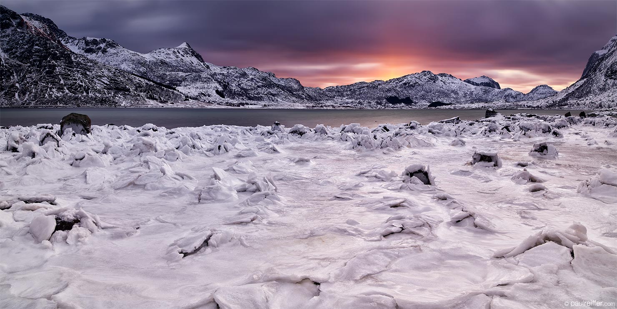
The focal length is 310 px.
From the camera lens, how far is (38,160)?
25.3ft

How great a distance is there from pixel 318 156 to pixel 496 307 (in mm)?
9169

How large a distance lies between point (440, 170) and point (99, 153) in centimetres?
1036

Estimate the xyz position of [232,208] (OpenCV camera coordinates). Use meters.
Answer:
(-1.31, 0.93, 5.40)

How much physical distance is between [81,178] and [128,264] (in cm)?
487

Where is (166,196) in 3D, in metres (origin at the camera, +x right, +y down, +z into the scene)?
(-2.73, 0.81, 6.05)

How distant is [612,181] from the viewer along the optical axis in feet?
18.6

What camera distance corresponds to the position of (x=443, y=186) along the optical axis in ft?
22.9

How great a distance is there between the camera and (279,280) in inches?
114

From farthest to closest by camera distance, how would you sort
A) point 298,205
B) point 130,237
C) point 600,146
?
point 600,146 → point 298,205 → point 130,237

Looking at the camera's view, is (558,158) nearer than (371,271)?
No

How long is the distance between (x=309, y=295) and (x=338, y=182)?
476 centimetres

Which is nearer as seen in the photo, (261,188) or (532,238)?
(532,238)

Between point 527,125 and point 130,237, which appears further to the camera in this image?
point 527,125

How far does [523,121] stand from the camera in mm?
21312

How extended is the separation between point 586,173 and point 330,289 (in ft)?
28.4

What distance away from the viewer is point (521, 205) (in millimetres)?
5363

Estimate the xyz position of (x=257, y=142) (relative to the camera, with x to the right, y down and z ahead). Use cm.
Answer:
(-250, -61, 1555)

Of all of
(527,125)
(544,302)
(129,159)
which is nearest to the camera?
(544,302)

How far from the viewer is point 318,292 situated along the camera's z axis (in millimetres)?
2725

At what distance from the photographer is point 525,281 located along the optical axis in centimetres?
265

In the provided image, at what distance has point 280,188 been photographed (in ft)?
22.7

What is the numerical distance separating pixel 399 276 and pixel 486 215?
2635 mm
